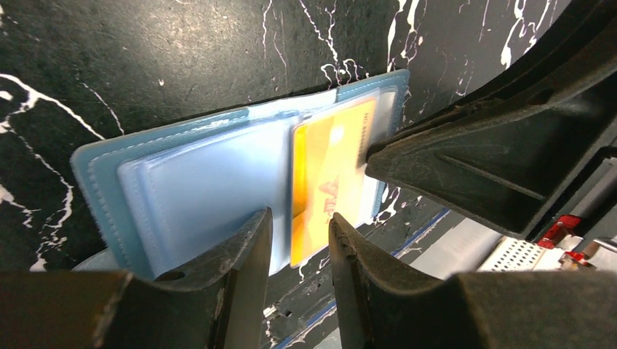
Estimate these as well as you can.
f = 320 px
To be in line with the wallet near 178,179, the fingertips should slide 4 centimetres to the left.
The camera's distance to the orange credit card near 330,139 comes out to 16 centimetres.
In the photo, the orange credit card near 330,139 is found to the right of the gripper.
